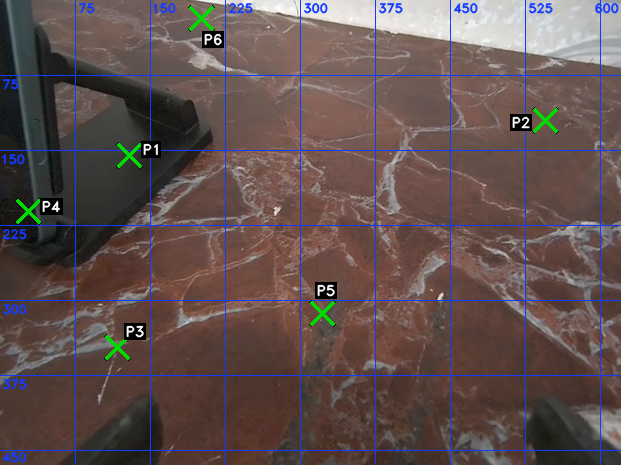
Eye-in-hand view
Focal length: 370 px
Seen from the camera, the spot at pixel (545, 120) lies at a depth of 287mm.
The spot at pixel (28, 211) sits 170mm from the camera.
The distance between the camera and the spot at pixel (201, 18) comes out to 351mm.
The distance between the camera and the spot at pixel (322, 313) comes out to 185mm.
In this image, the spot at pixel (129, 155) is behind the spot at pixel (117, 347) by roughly 57mm.
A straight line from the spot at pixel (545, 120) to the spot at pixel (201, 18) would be 322mm long.
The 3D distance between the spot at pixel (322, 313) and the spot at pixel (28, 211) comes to 135mm.
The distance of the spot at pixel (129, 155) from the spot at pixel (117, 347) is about 110mm.
